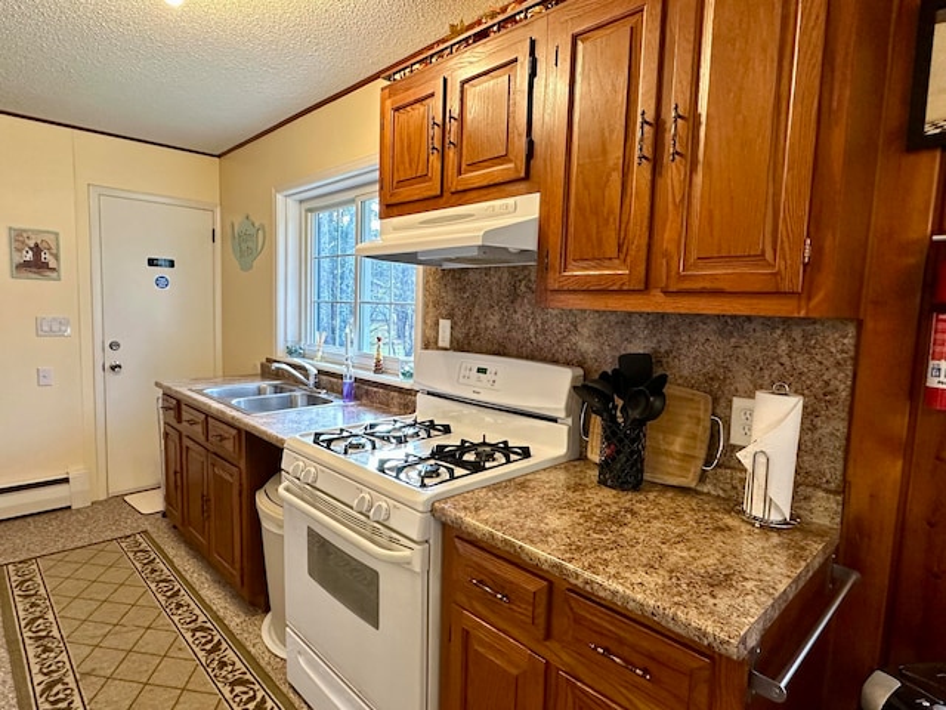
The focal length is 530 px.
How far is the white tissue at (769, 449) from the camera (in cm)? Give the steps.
Edges: (774, 389), (761, 523)
Real size ≈ 30.9 cm
Apparent size = √((774 - 761)² + (523 - 389)²) = 135 px
Distance = focal length · real size / apparent size = 530 · 30.9 / 135 = 121.3 cm
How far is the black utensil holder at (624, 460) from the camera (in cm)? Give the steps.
Edges: (621, 423), (621, 490)
Real size ≈ 18.3 cm
Apparent size = 490 - 423 = 67 px
Distance = focal length · real size / apparent size = 530 · 18.3 / 67 = 144.8 cm
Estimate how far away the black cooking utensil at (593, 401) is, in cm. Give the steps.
Edges: (582, 383), (615, 417)
Real size ≈ 13.1 cm
Apparent size = √((615 - 582)² + (417 - 383)²) = 47 px
Distance = focal length · real size / apparent size = 530 · 13.1 / 47 = 147.7 cm
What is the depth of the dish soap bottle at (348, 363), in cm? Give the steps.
Edges: (348, 325), (348, 401)
Real size ≈ 39.3 cm
Apparent size = 401 - 325 = 76 px
Distance = focal length · real size / apparent size = 530 · 39.3 / 76 = 274.1 cm
